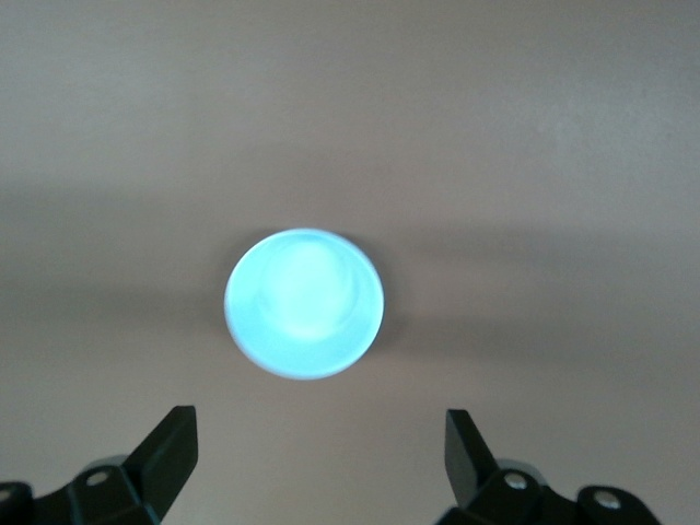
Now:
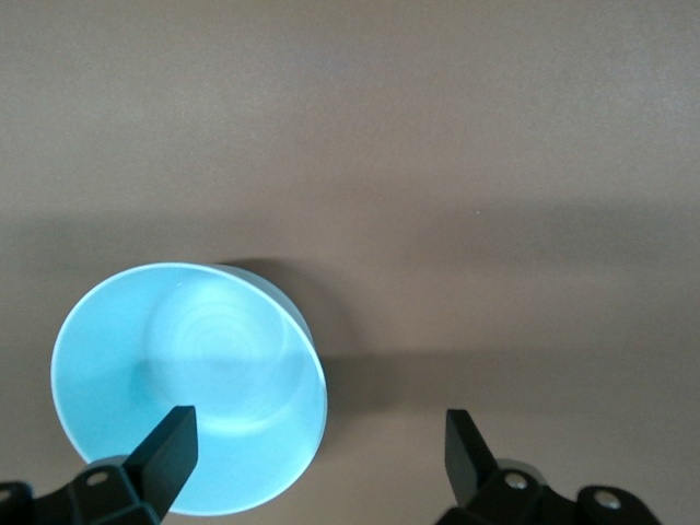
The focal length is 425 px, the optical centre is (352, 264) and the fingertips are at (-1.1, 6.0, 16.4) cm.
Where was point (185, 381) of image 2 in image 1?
[280, 301]
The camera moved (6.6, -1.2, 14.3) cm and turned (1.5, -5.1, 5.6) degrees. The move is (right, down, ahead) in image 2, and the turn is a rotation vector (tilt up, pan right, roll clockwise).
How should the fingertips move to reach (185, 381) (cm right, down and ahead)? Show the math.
Same point in image 1: (280, 301)
Lens distortion: small
With the camera's turn undone = (280, 301) rotated by (-1.5, 5.1, -5.6) degrees = (323, 317)
Parallax in x = 323 - 185 = 138 px
Pixels from centre = 323 - 352 = -29 px
Depth = (focal length * move right - pixels from centre * move ahead) / parallax = (425 * 6.6 - (-29) * 14.3) / 138 = (2805 - (-414.7)) / 138 = 3219.7 / 138 = 23.3 cm
Right of the camera ~ -9.3 cm
Down from the camera ~ 6.5 cm
From the fingertips = (right, down, depth) - fingertips = (-9.3, 6.5, 23.3) - (-1.1, 6.0, 16.4) = (-8.2, 0.5, 6.9) cm
Between the fingers? no
